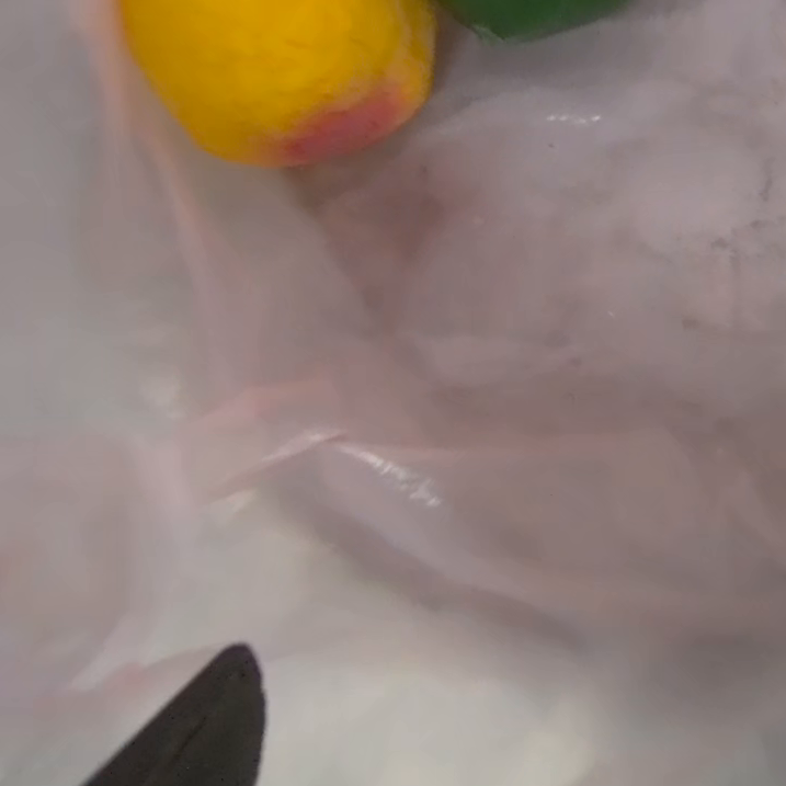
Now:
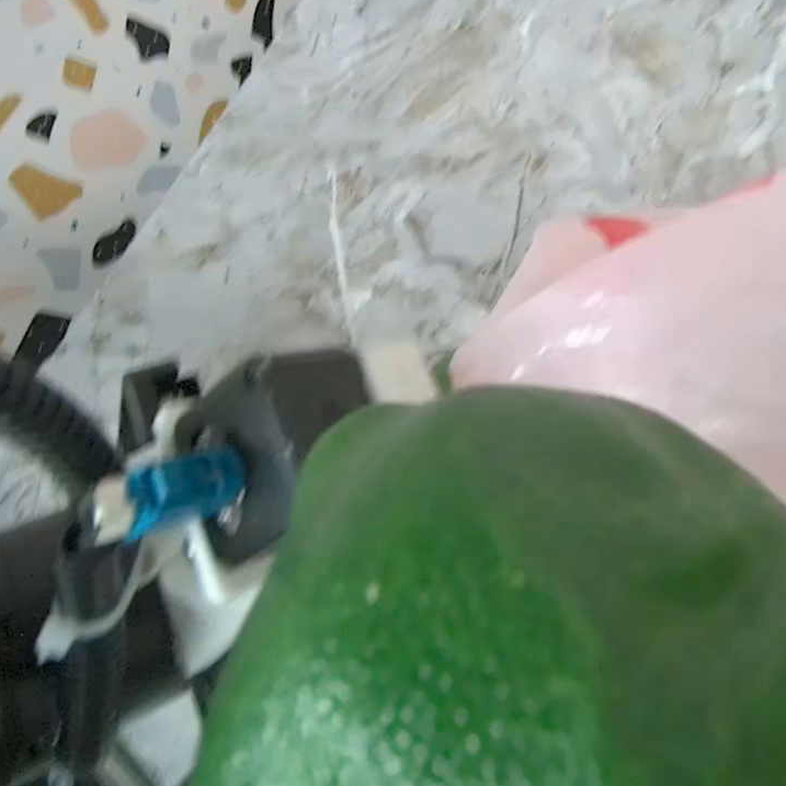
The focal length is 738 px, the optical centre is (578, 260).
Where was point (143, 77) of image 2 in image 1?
out of view
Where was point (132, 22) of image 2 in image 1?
out of view
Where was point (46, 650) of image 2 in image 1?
moved
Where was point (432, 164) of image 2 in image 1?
out of view
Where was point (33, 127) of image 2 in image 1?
out of view
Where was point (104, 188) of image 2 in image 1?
out of view
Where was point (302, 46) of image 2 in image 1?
out of view
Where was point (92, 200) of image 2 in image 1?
out of view
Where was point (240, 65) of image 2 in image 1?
out of view
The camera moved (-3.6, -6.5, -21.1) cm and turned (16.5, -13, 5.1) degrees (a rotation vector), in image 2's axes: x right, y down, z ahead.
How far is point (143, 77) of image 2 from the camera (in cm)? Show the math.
Match in image 1: out of view, so can't triangulate
Depth by eye ≈ 67.0 cm
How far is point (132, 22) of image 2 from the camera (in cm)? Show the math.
Match in image 1: out of view, so can't triangulate
Depth by eye ≈ 64.9 cm
